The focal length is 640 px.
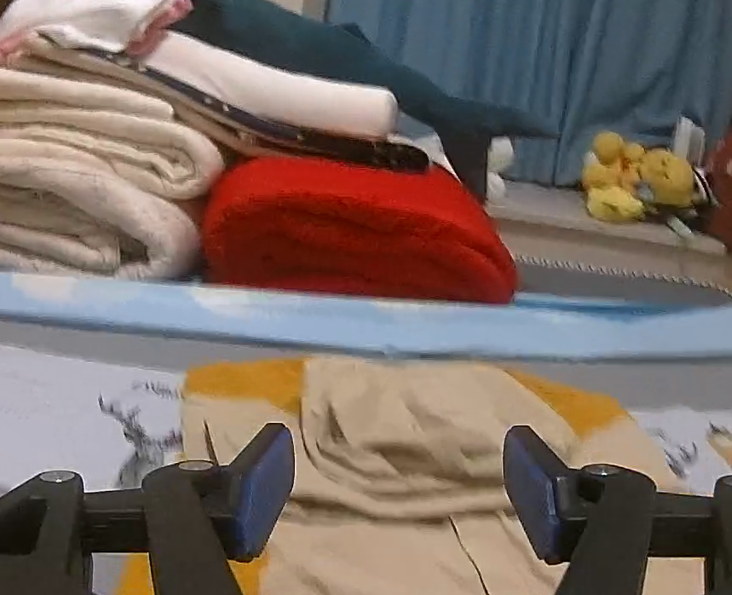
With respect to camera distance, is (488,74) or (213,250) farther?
(488,74)

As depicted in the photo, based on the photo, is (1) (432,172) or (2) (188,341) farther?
(1) (432,172)

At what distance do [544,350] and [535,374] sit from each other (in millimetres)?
81

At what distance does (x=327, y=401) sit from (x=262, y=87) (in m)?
0.69

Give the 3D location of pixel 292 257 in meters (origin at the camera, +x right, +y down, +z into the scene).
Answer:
(-0.131, -0.071, 1.127)

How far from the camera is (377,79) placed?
1.25 m

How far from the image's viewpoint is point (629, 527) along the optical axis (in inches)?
3.14

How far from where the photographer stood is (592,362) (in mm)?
1080

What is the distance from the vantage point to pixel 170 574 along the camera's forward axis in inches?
2.78

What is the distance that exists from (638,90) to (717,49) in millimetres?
391

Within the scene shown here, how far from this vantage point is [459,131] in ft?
4.16

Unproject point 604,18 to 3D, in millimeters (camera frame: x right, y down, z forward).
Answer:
(895, -1062, 2114)

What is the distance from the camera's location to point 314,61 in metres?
1.24

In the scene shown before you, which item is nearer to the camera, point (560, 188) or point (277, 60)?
point (277, 60)

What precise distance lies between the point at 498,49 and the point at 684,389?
159.4 cm

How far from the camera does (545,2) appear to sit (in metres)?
2.10

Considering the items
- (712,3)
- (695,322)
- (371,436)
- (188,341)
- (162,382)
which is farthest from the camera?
(712,3)

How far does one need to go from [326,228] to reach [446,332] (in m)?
0.27

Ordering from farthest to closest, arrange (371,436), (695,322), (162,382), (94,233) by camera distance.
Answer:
(695,322) → (94,233) → (162,382) → (371,436)

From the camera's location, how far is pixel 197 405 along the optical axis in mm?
735

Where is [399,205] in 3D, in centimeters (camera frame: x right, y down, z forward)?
(5.7, -16.0, 108.9)

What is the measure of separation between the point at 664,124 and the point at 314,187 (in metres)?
1.75

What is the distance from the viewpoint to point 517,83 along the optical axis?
220.1 cm
